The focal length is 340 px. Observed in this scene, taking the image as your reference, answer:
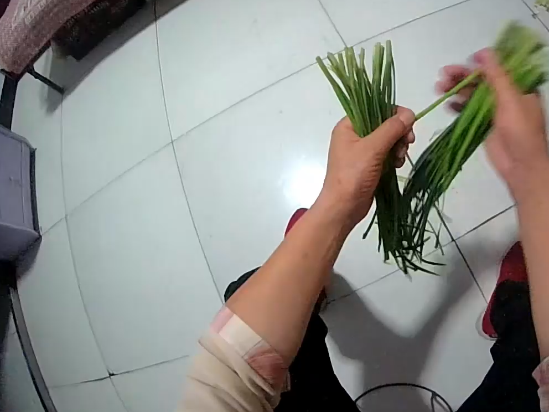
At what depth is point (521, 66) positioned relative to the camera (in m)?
0.22

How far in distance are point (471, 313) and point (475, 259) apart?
0.13m

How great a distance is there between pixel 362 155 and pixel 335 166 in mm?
28

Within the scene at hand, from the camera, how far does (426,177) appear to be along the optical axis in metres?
0.34

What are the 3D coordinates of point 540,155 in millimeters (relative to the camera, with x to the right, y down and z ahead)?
(222, -38, 221)

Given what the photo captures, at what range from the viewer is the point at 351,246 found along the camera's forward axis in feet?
2.57

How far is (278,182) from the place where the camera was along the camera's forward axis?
2.980 ft

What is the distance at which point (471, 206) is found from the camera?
27.13 inches

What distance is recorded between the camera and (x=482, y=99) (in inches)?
10.30

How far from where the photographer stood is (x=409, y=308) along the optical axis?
721 mm

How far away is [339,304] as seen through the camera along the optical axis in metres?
0.79

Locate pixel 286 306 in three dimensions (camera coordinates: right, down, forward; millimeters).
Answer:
(7, 91, 301)

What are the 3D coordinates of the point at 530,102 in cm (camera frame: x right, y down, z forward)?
(22.0, -8.8, 22.5)

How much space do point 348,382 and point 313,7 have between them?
3.501ft

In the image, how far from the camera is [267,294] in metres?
0.30
